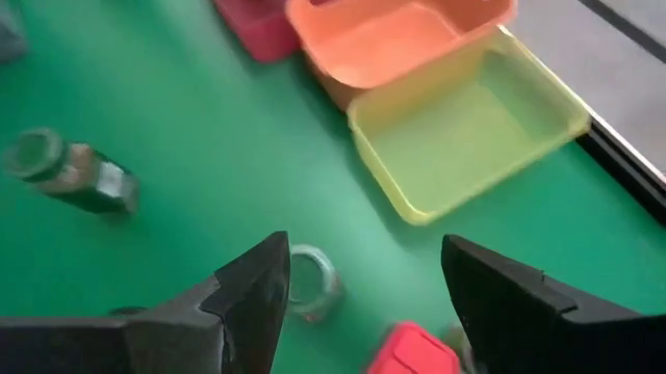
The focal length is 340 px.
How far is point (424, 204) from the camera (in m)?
0.337
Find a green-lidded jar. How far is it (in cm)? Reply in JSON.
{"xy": [68, 170], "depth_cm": 27.5}
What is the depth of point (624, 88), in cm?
132.1
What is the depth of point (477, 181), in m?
0.343
